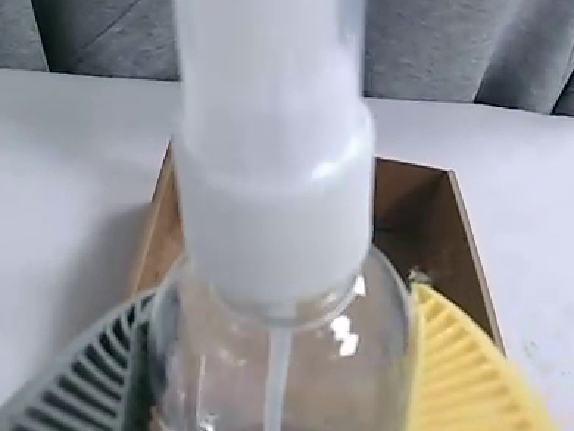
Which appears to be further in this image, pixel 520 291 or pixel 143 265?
pixel 520 291

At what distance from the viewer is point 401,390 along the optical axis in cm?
10.4

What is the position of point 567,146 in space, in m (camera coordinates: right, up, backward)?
(0.200, 0.050, -0.485)

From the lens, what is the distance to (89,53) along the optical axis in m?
0.434

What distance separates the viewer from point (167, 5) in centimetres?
40.8

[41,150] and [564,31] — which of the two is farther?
[564,31]

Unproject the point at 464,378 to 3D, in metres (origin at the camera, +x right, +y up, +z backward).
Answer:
(0.026, -0.024, -0.100)

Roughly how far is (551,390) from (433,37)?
0.239m

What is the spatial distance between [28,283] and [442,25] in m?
0.308

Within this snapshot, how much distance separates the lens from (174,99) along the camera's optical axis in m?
0.435

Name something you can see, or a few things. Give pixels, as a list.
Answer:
- clear bottle (275, 380)

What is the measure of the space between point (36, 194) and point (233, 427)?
0.282 meters

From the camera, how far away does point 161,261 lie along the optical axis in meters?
0.296

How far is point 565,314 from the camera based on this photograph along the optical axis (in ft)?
1.201

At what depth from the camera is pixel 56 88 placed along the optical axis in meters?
0.418

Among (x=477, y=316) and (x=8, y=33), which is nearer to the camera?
(x=477, y=316)

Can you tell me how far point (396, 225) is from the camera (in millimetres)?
380

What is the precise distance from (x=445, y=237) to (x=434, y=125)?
0.522 ft
